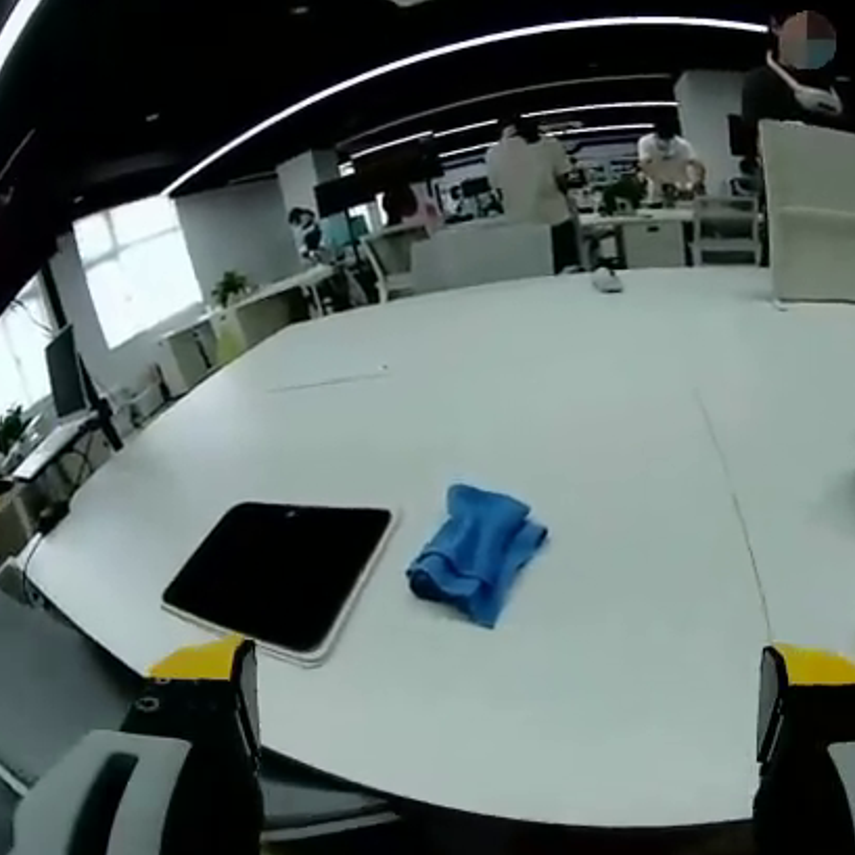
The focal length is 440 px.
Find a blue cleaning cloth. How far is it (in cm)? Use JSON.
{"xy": [488, 540], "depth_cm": 30.7}
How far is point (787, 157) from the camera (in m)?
0.541
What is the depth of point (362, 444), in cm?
50.0
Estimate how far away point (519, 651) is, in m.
0.244
